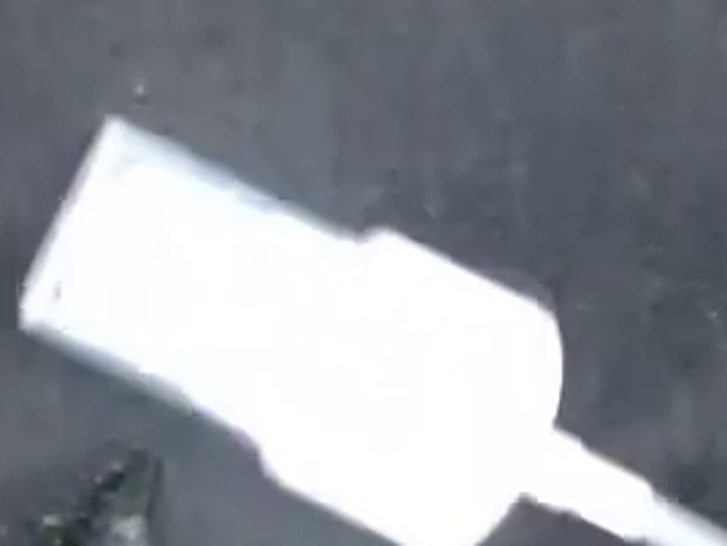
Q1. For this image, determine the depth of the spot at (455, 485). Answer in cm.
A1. About 13.8 centimetres.

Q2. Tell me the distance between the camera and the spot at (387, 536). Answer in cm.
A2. About 14.2 centimetres from the camera.

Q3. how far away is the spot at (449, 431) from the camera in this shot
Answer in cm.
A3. I'd say 13.4 centimetres.

